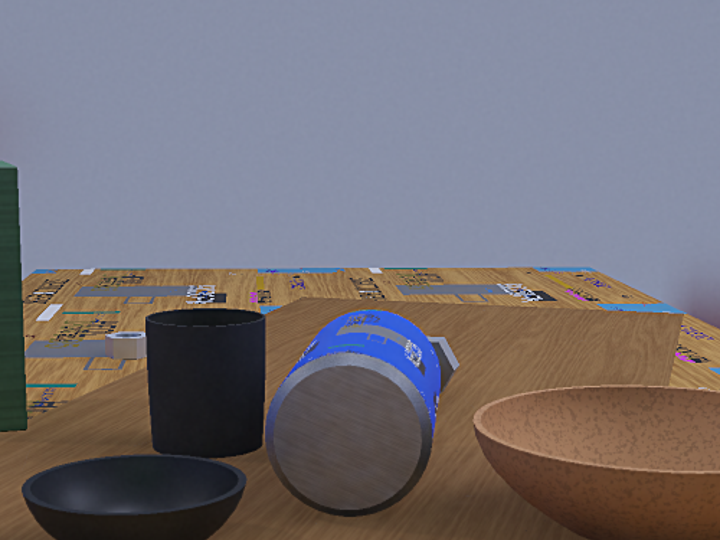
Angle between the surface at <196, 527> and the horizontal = 59 degrees
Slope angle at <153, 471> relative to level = 66 degrees
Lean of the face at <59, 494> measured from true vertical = 30 degrees
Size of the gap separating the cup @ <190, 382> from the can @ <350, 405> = 1.7cm
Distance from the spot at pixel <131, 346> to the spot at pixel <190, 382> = 25.7cm
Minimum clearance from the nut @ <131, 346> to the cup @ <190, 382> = 20.3cm
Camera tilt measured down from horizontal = 7 degrees
